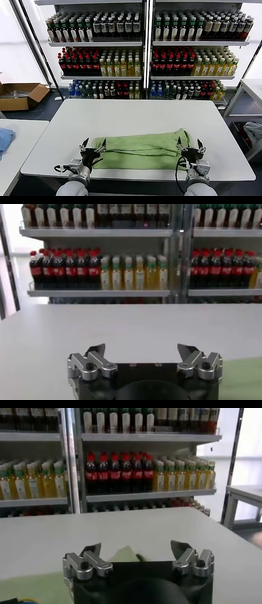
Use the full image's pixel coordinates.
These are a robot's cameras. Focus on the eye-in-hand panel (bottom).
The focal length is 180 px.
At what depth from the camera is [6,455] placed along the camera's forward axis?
1.251m

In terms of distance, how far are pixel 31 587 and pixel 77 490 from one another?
2.260 feet

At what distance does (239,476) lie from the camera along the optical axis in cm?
199.3

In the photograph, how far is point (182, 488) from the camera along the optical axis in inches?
46.82

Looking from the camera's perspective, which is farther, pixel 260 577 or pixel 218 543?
pixel 218 543

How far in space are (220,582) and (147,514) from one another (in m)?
0.344

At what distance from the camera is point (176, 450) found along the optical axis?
4.829ft

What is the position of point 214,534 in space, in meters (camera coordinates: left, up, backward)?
(-0.231, -0.078, -0.486)

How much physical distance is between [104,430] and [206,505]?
1.391 meters

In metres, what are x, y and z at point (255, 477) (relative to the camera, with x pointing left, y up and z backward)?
(-1.455, 0.332, -2.033)

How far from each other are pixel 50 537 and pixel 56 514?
79.2 cm

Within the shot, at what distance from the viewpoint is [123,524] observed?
0.544 metres

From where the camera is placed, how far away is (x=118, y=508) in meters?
1.296

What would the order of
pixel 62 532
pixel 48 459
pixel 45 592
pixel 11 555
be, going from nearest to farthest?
pixel 45 592, pixel 11 555, pixel 62 532, pixel 48 459

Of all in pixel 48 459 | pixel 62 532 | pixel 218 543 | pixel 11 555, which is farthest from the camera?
pixel 48 459

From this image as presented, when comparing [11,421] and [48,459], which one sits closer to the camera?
[11,421]

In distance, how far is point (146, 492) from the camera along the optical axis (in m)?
1.143

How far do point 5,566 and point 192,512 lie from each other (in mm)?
560

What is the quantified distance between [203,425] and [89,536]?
1.063 metres

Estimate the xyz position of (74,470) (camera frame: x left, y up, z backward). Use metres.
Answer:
(0.293, 0.185, -0.913)

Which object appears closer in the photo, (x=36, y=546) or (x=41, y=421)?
(x=36, y=546)

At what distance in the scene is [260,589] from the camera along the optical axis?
296mm

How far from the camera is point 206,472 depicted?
118.5cm
